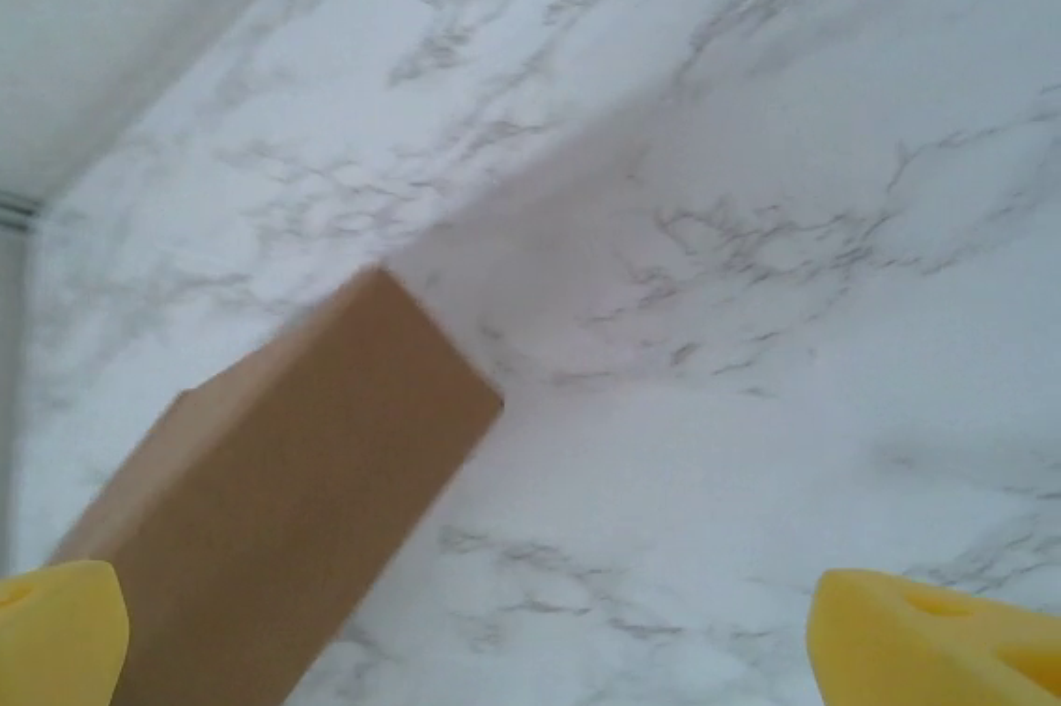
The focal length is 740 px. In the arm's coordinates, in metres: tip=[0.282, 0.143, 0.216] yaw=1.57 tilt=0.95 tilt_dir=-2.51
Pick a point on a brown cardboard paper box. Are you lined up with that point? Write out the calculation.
Brown cardboard paper box: at (273, 490)
Going straight down, the gripper lands at: (859, 565)
Offset right in the picture ≈ -0.084 m
Offset up in the picture ≈ 0.018 m
Picture right, in the arm's axes = (cos(yaw), sin(yaw)) = (cos(1.57), sin(1.57)) = (0.001, 1.000)
Picture up, in the arm's axes = (-sin(yaw), cos(yaw)) = (-1.000, 0.001)
Move = offset right × picture right + offset up × picture up = -0.084 × (0.001, 1.000) + 0.018 × (-1.000, 0.001) = (-0.018, -0.084) m
New position = tip + move = (0.282, 0.143) + (-0.018, -0.084) = (0.264, 0.059) m
Length of the move = √((-0.018)² + (-0.084)²) = 0.086 m
Lined up (within 0.02 m)? 0.086 ≥ 0.02, so no
